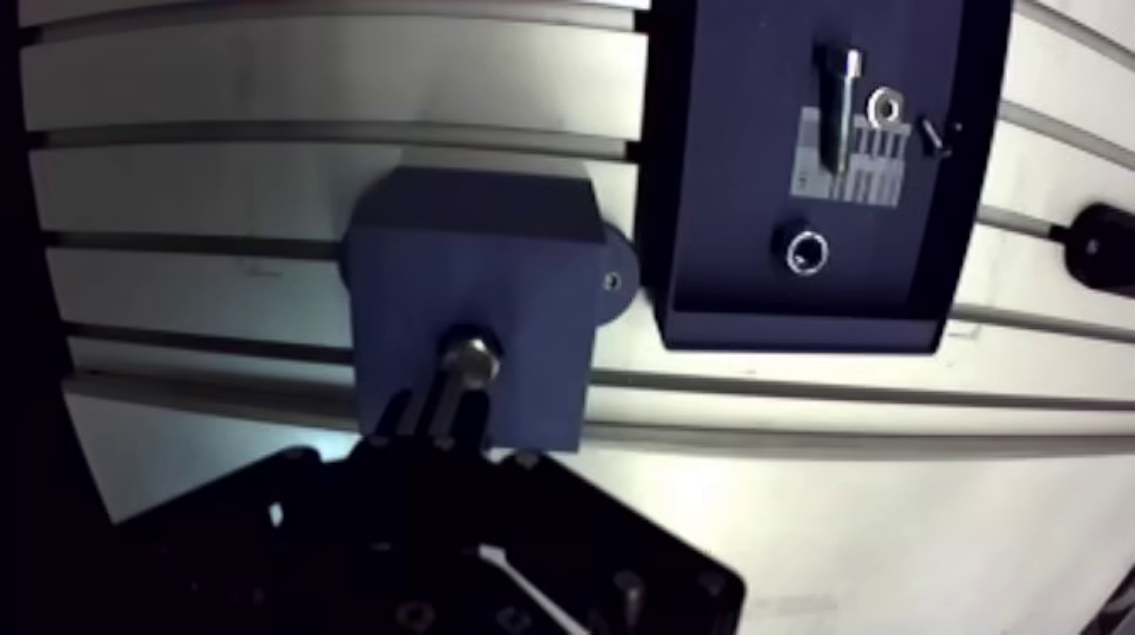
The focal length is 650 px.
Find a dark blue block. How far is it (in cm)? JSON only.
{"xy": [475, 244], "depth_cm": 17.9}
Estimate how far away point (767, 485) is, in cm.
30.1
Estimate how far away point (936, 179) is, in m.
0.233
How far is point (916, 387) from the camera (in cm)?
29.2
